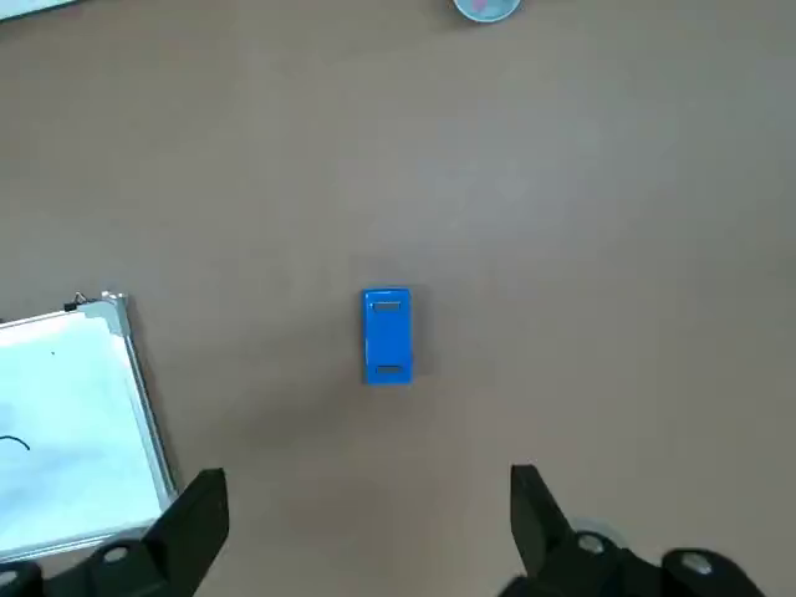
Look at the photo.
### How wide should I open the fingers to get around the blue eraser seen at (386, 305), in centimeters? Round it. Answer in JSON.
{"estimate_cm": 5}

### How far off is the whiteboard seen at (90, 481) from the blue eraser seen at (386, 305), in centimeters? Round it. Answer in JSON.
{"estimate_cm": 43}

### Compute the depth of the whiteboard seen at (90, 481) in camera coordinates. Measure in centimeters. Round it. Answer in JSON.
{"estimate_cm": 59}

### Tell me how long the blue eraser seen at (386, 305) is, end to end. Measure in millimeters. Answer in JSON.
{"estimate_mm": 109}

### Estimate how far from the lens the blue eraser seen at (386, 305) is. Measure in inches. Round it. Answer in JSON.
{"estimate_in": 21}

